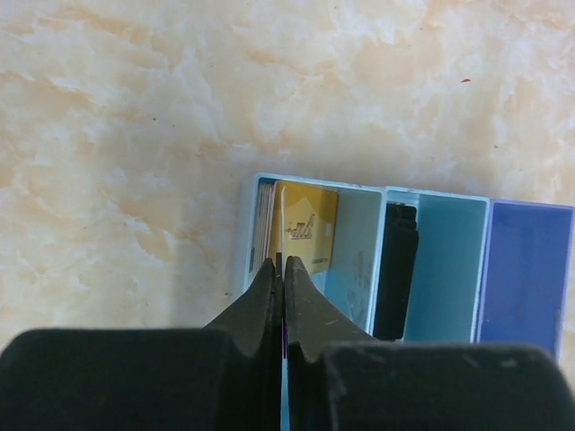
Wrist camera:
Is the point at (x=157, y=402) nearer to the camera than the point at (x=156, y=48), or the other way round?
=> the point at (x=157, y=402)
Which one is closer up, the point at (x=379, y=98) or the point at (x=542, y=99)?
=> the point at (x=379, y=98)
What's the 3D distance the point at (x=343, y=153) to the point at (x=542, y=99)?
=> 19.7 centimetres
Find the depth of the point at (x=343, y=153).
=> 28.9 centimetres
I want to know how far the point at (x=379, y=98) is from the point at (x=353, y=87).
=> 2.3 centimetres
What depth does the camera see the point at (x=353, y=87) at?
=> 28.8 centimetres
